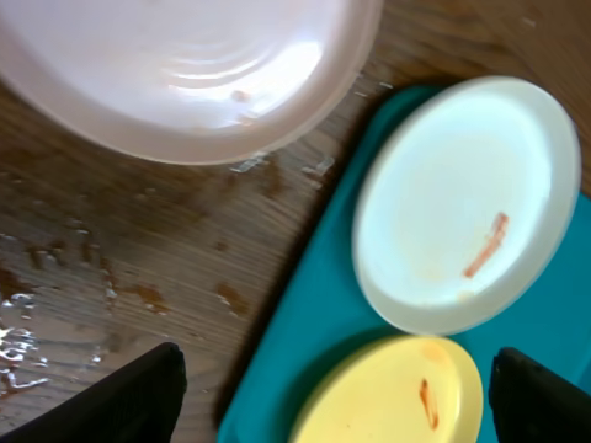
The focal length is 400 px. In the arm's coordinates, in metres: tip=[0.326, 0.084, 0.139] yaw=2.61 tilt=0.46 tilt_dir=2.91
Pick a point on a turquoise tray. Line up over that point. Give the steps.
Turquoise tray: pixel (313, 358)
Going straight down, the gripper lands at: (220, 203)
Gap right in the image ~ 0.054 m
Gap up in the image ~ -0.119 m
Image right, in the arm's axes = (cos(yaw), sin(yaw)) = (cos(2.61), sin(2.61)) = (-0.862, 0.507)
Image up, in the arm's axes = (-sin(yaw), cos(yaw)) = (-0.507, -0.862)
Move = gap right * image right + gap up * image up = 0.054 * (-0.862, 0.507) + (-0.119) * (-0.507, -0.862) = (0.014, 0.130) m
Goal = tip + move = (0.326, 0.084) + (0.014, 0.130) = (0.340, 0.214) m
Distance to move = sqrt(0.014**2 + 0.130**2) = 0.131 m
Lined up before the move (within 0.02 m)? 0.131 >= 0.02, so no
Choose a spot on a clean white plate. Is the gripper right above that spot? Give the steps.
Clean white plate: pixel (165, 62)
Going straight down, the gripper lands at: (220, 203)
Gap right in the image ~ -0.021 m
Gap up in the image ~ 0.075 m
Image right, in the arm's axes = (cos(yaw), sin(yaw)) = (cos(2.61), sin(2.61)) = (-0.862, 0.507)
Image up, in the arm's axes = (-sin(yaw), cos(yaw)) = (-0.507, -0.862)
Move = gap right * image right + gap up * image up = -0.021 * (-0.862, 0.507) + 0.075 * (-0.507, -0.862) = (-0.020, -0.075) m
Goal = tip + move = (0.326, 0.084) + (-0.020, -0.075) = (0.306, 0.009) m
Distance to move = sqrt((-0.020)**2 + (-0.075)**2) = 0.078 m
Lined up (within 0.02 m)? 0.078 >= 0.02, so no
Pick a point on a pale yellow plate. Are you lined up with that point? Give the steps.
Pale yellow plate: pixel (392, 394)
Going straight down, the gripper lands at: (220, 203)
Gap right in the image ~ 0.118 m
Gap up in the image ~ -0.169 m
Image right, in the arm's axes = (cos(yaw), sin(yaw)) = (cos(2.61), sin(2.61)) = (-0.862, 0.507)
Image up, in the arm's axes = (-sin(yaw), cos(yaw)) = (-0.507, -0.862)
Move = gap right * image right + gap up * image up = 0.118 * (-0.862, 0.507) + (-0.169) * (-0.507, -0.862) = (-0.016, 0.206) m
Goal = tip + move = (0.326, 0.084) + (-0.016, 0.206) = (0.310, 0.290) m
Distance to move = sqrt((-0.016)**2 + 0.206**2) = 0.207 m
Lined up (within 0.02 m)? 0.207 >= 0.02, so no
